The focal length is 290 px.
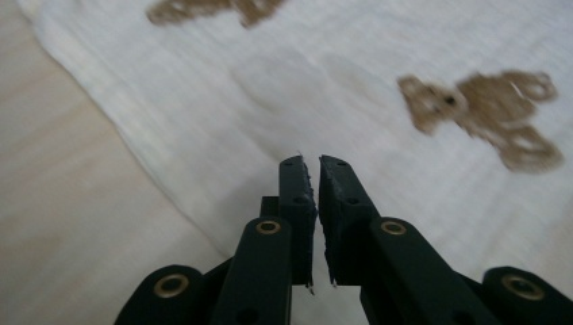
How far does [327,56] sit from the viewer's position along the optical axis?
16.3cm

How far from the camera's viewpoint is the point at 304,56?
0.534ft

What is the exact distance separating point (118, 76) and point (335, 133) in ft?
0.39

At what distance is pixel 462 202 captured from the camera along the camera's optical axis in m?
0.13

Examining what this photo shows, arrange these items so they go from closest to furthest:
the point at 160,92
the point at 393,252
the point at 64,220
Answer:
the point at 393,252, the point at 64,220, the point at 160,92

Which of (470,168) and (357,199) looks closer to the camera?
(357,199)

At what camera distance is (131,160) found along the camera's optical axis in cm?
14.0

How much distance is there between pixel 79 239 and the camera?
0.415 feet

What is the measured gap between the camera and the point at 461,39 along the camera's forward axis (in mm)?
169

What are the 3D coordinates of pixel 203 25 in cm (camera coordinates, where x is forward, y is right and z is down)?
(17.1, -4.9, -8.0)

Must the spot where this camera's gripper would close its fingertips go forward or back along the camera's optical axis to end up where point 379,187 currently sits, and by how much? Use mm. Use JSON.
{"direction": "forward", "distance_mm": 23}

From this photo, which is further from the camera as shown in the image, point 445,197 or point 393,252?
point 445,197

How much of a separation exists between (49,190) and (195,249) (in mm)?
75

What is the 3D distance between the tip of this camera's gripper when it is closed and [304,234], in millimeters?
37

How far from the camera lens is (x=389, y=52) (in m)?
0.16

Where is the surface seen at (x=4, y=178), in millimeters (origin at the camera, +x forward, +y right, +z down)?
(136, -131, 7)

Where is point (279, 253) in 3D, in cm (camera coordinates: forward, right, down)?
(6.3, -0.2, 2.0)

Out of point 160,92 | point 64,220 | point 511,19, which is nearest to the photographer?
point 64,220

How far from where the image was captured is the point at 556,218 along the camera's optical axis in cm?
13.2

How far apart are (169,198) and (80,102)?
0.07 m

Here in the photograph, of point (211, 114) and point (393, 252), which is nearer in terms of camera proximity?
point (393, 252)

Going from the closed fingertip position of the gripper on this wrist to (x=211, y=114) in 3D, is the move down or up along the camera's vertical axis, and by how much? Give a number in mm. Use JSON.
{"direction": "up", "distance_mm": 32}

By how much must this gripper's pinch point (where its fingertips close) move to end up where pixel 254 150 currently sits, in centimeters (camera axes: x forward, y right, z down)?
(2.9, -2.5, -1.3)

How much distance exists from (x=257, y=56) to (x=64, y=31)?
113 mm

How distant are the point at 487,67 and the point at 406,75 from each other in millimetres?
47

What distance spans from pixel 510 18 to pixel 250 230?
0.20 meters

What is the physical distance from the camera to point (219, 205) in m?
0.13
